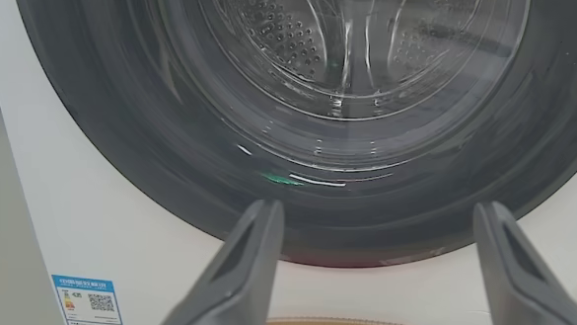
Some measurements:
Prompt: From this vantage point, how far off is the drum @ x=336, y=35?
Response: about 41.9 centimetres

Prompt: How far does pixel x=267, y=31 lie from the point of view of this shot?
Response: about 42.7 centimetres

Prompt: Estimate how far from the lens pixel x=240, y=77 is.
Response: about 44.0 centimetres

Prompt: how far is it pixel x=298, y=64 to the drum @ x=336, y=35
Response: about 4.4 centimetres

Prompt: Is the distance from the camera to pixel x=318, y=69 smaller than the distance from the camera to pixel x=536, y=284?
Response: no

Prompt: Work out how far pixel x=374, y=195 is from the camera's viewpoint.
Response: about 41.2 centimetres

Prompt: What's the distance from my viewpoint to pixel x=252, y=124?
Response: about 44.3 centimetres

